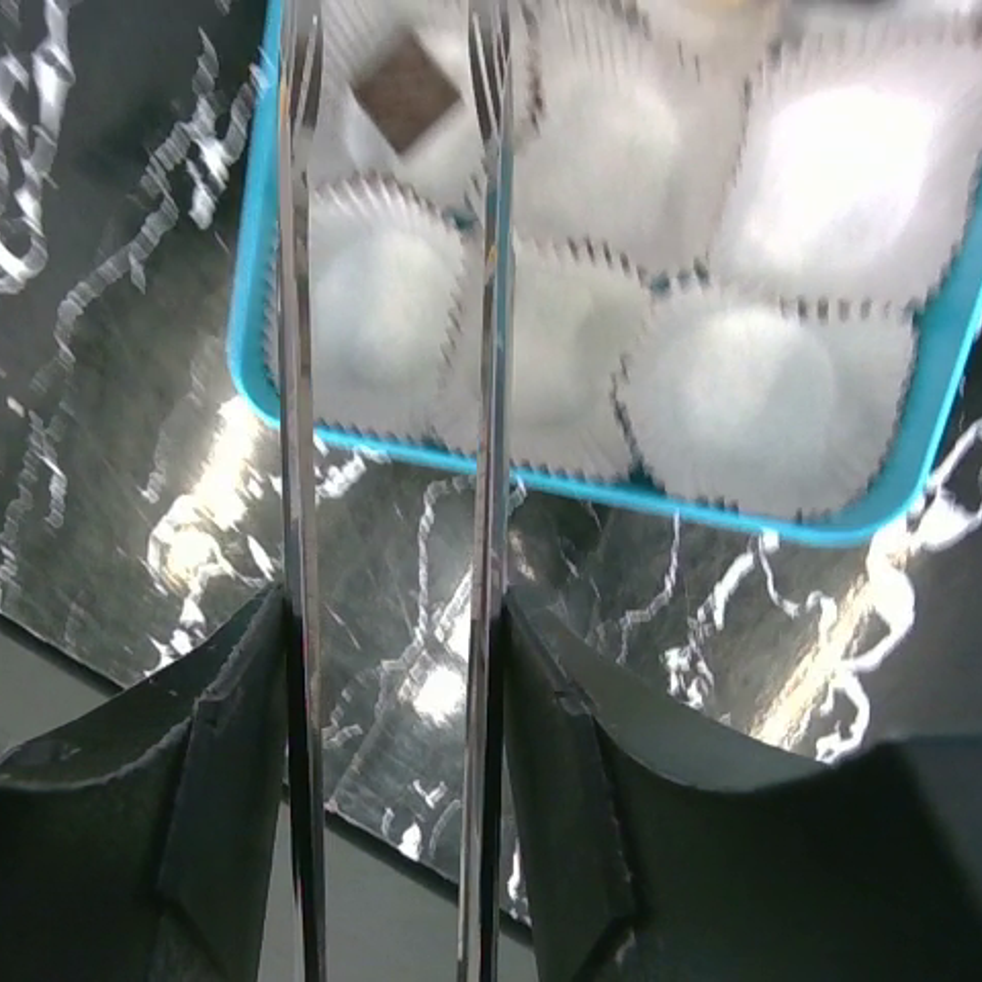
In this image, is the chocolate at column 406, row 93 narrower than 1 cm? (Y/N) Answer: N
